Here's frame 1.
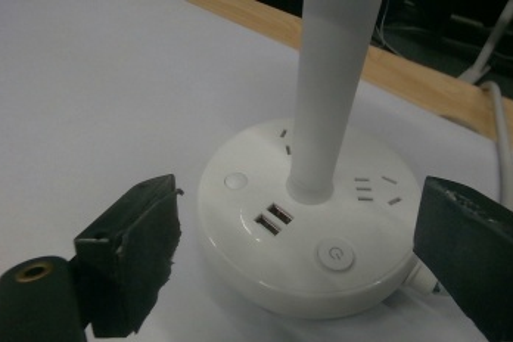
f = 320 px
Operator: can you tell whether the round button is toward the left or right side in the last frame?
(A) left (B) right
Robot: B
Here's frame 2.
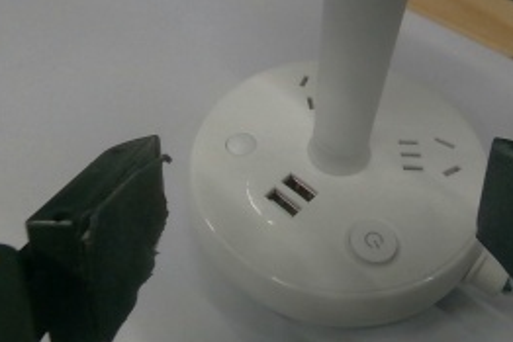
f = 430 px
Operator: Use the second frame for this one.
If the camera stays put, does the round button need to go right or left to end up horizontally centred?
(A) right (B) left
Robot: B
